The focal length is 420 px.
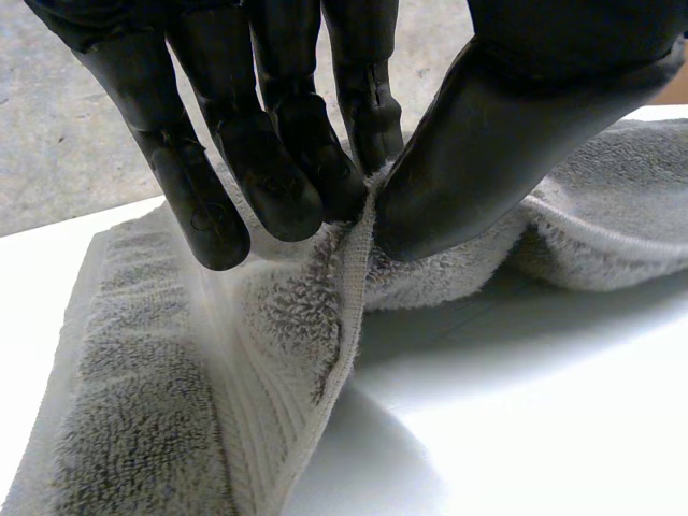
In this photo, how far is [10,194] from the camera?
1.693ft

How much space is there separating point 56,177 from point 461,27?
772 millimetres

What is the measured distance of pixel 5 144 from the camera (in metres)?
0.50

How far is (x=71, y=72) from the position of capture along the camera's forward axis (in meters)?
0.52

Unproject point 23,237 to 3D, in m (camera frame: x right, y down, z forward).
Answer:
(-0.400, -0.031, 0.519)

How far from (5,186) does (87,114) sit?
13.1cm

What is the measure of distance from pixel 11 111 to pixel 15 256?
176 mm

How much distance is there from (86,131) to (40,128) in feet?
0.16

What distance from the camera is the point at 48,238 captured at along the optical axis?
51.1 cm

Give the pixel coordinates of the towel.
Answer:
(161,410)

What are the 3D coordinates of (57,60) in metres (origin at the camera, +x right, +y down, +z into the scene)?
(-0.350, -0.245, 0.509)

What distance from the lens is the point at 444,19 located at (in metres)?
0.82

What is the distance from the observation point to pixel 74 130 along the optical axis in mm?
537

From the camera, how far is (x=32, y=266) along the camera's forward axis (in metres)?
0.45

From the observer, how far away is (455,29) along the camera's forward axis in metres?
0.84
